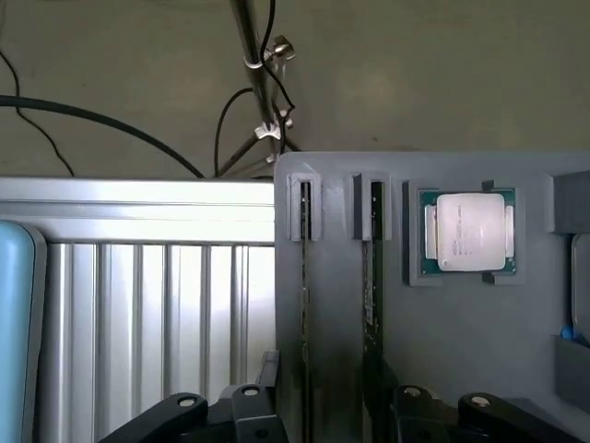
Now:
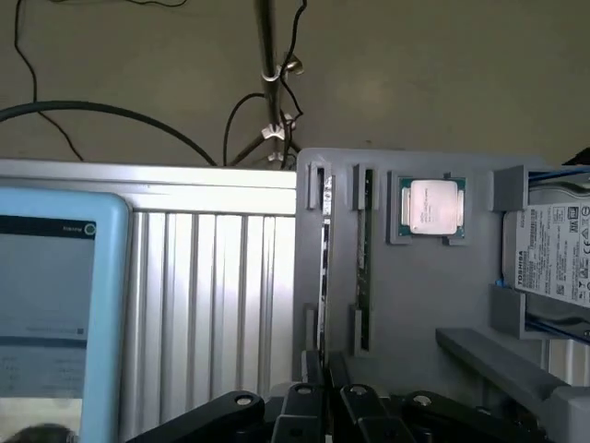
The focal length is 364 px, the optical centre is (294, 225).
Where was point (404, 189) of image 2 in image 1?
[427, 208]
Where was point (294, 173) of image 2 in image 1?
[272, 187]
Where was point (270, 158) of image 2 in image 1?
[269, 160]
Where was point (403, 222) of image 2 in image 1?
[427, 255]
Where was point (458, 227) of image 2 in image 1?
[507, 259]
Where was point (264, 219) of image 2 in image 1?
[233, 249]
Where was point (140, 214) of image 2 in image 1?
[62, 246]
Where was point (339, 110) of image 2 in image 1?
[342, 107]
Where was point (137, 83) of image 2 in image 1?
[126, 83]
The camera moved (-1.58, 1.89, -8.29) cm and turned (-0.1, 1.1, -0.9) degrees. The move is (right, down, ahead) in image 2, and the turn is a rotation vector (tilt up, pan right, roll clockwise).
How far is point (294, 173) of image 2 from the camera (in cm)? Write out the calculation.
In image 1: (272, 187)
Lens distortion: small
Without the rotation = (272, 187) rotated by (0.1, -1.1, 0.9) degrees = (266, 186)
Parallax in x = 266 - 294 = -28 px
Pixels from centre = 266 - 294 = -28 px
Depth = (focal length * move right - pixels from centre * move ahead) / parallax = (364 * (-1.58) - (-28) * (-8.29)) / (-28) = (-575.12 - 232.12) / (-28) = -807.24 / (-28) = 28.8 cm
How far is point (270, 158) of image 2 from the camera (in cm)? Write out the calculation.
In image 1: (269, 160)
Lens distortion: small
Without the rotation = (269, 160) rotated by (0.1, -1.1, 0.9) degrees = (263, 159)
Parallax in x = 263 - 270 = -7 px, too small to triangulate
Depth ~ 108.3 cm
